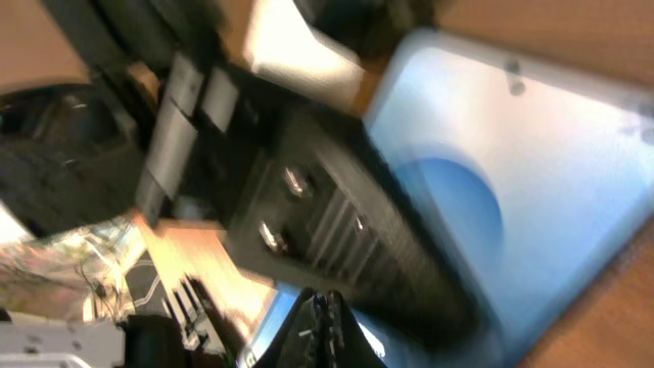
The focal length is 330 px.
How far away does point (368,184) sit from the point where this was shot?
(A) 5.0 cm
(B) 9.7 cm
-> B
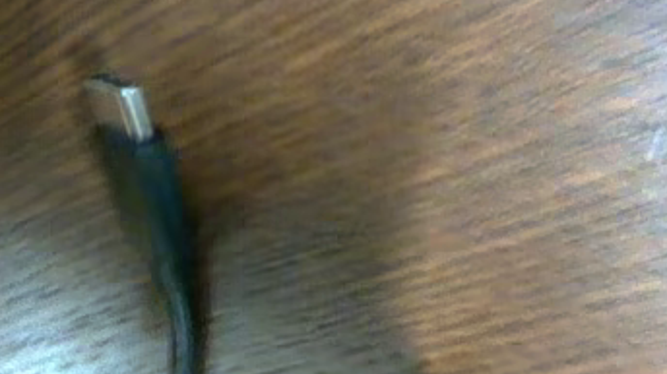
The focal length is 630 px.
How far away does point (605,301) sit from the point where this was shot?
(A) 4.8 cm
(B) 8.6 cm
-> B
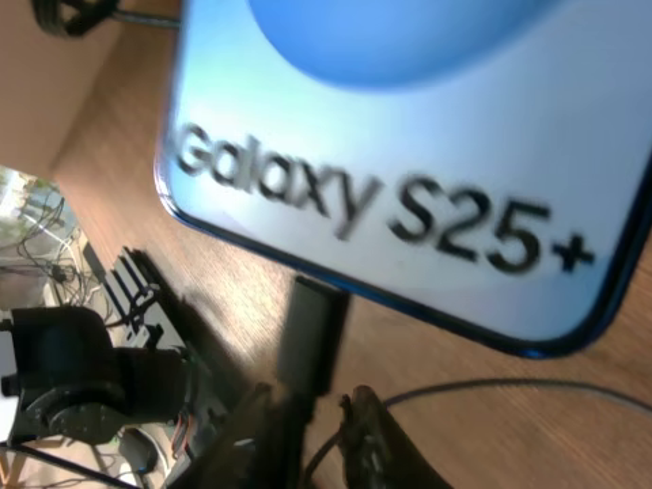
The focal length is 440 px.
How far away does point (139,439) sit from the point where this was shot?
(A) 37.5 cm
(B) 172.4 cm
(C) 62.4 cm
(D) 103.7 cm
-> B
